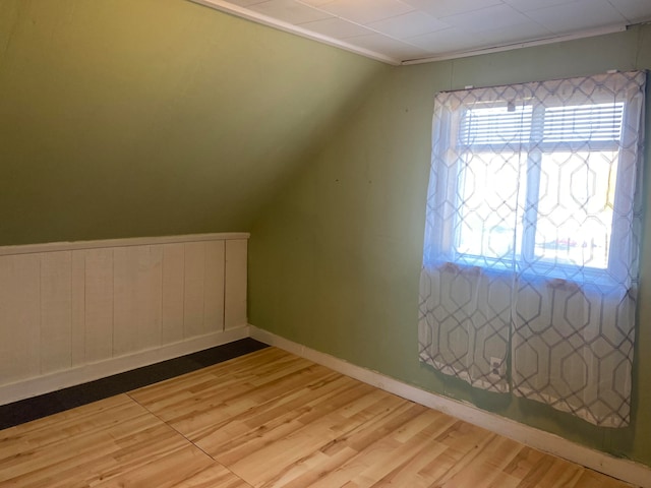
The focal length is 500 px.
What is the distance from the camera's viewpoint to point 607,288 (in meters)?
2.41

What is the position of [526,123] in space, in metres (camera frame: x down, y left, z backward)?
(-0.62, -1.03, -2.60)

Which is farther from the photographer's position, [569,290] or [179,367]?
[179,367]

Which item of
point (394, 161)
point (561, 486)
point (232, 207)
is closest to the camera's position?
point (561, 486)

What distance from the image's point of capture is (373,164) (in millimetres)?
3320

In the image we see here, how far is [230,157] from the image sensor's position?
10.5 feet

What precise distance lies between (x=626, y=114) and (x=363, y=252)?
67.6 inches

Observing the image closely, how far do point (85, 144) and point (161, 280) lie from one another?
4.66ft

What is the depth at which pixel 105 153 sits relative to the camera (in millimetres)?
2648

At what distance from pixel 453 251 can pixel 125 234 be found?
215 centimetres

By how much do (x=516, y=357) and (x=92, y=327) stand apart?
268 centimetres

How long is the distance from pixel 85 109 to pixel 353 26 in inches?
51.6

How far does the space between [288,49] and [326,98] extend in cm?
56

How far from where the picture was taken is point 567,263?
2.52m

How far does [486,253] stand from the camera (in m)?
2.79

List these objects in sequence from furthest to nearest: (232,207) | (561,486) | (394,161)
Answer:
1. (232,207)
2. (394,161)
3. (561,486)

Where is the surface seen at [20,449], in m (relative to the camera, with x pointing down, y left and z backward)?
(1.04, 1.54, -2.55)

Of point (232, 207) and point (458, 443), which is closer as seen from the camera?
point (458, 443)

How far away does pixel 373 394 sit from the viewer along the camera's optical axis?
334cm

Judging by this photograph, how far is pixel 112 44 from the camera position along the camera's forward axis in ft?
6.95

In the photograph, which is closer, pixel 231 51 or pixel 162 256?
pixel 231 51

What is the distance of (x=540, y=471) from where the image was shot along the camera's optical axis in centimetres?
253

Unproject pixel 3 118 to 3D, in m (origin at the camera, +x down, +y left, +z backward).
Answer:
(-0.54, 1.39, -2.18)
